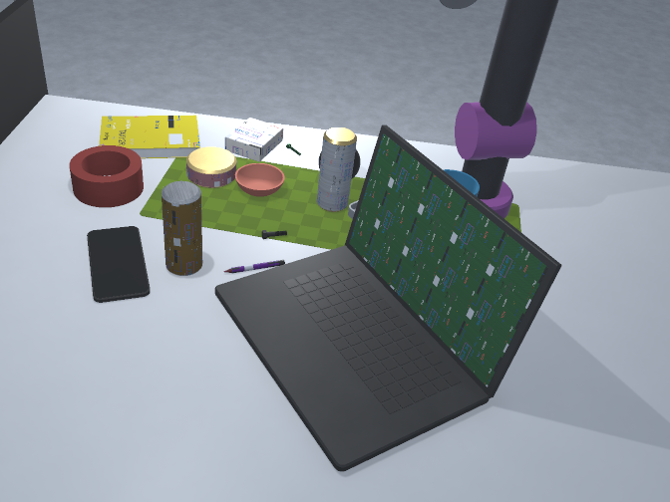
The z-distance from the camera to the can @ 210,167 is 118 centimetres.
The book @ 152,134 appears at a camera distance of 127 centimetres.
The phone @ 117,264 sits 101 centimetres from the camera.
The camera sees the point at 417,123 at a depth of 293 centimetres.
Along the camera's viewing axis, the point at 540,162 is 138 centimetres out.
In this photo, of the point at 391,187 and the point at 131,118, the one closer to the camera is the point at 391,187.
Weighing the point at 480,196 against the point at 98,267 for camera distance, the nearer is the point at 98,267.
